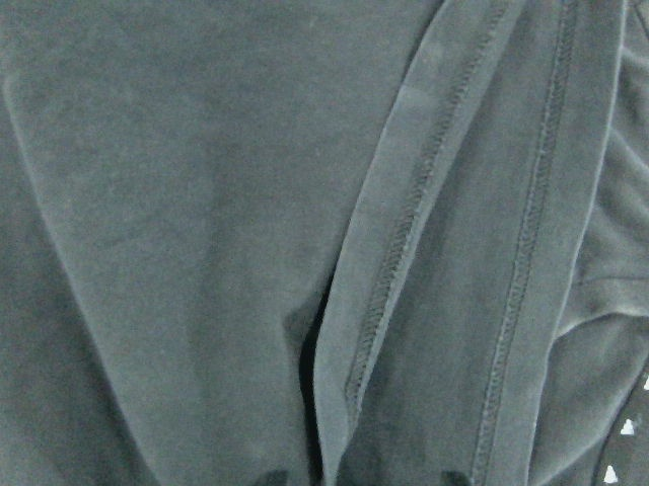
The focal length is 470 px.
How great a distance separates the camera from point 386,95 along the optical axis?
181 millimetres

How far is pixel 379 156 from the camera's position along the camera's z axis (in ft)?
0.591

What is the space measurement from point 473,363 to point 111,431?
0.133 metres

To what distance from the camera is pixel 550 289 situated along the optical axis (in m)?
0.182

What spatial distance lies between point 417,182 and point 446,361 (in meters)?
0.069

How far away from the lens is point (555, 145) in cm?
17.9

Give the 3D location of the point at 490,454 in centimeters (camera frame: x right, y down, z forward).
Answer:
(6.1, 8.0, 17.5)

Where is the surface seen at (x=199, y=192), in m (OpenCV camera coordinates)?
(-0.046, -0.018, 0.172)

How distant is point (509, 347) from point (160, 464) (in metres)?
0.134

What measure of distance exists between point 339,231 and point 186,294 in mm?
60

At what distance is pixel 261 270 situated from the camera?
17.2 centimetres

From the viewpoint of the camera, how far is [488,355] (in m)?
0.179

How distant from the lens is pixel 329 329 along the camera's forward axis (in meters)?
0.173

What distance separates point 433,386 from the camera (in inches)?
6.94

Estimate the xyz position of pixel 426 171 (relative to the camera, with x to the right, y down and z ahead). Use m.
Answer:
(0.039, -0.027, 0.181)

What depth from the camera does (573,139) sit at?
17.7cm

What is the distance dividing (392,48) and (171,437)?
0.166 metres

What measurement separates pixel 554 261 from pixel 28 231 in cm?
19.4
